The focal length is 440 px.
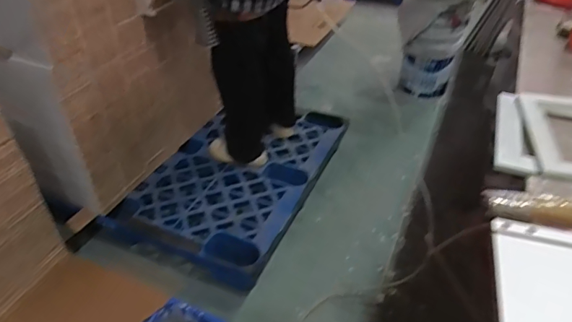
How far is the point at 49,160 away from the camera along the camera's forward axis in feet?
4.603

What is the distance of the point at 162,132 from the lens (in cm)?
161.6

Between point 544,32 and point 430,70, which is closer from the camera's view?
point 544,32

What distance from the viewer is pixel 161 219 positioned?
1531 mm

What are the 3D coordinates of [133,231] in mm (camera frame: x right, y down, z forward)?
(-506, 234, 1465)

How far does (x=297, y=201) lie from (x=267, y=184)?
0.501 ft

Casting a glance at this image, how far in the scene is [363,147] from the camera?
1840 millimetres

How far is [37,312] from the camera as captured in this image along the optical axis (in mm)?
1071

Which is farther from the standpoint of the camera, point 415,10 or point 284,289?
point 415,10

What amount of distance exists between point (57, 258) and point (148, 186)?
40.1cm

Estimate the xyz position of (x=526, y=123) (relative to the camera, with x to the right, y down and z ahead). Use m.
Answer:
(0.445, -0.069, 0.813)

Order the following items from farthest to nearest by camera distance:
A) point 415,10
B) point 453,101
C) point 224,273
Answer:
point 453,101 → point 415,10 → point 224,273

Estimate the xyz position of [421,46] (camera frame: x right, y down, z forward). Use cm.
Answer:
(65.5, -55.4, 213.1)

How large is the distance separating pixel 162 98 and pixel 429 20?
127.2 centimetres

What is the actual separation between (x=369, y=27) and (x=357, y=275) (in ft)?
5.125

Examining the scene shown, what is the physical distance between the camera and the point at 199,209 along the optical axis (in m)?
1.546

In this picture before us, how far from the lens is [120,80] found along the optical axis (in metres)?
1.399

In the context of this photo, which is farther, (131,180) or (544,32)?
(131,180)

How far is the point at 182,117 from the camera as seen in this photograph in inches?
66.10

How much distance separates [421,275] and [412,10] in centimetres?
125.5

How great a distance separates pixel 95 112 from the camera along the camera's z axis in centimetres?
131.2

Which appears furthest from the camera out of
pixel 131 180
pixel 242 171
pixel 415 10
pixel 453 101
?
pixel 453 101

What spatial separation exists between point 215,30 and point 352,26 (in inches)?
51.19
